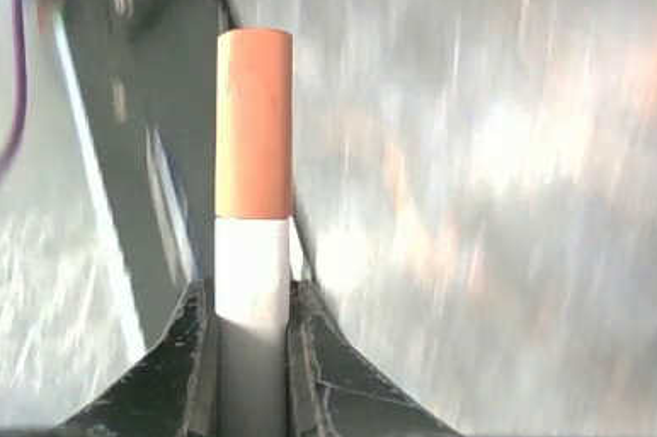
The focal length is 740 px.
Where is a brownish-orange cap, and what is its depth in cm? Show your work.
Location: (252, 50)
Opposite edges: (254, 29), (254, 218)
Span in pixels = 218 - 29 = 189 px
Actual span ≈ 3.0 cm
Distance = focal length · actual span / span in pixels = 740 · 3.0 / 189 = 11.7 cm
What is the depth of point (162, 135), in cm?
35.1
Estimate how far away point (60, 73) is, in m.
0.42
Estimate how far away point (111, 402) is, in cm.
8.7
